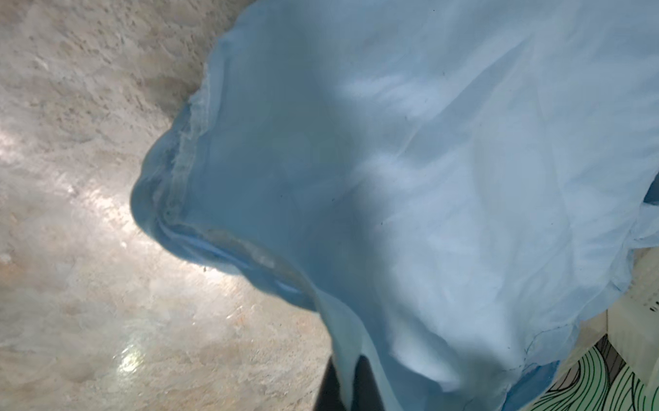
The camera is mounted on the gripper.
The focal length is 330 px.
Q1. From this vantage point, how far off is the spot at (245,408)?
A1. about 0.269 meters

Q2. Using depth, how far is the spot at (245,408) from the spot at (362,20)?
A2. about 0.271 meters

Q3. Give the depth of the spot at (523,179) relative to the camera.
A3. about 0.252 meters

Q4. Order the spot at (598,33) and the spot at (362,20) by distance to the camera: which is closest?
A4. the spot at (362,20)

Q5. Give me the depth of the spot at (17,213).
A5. about 0.136 meters

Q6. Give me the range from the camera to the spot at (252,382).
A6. about 0.256 meters

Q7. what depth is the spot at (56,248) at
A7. about 0.149 meters

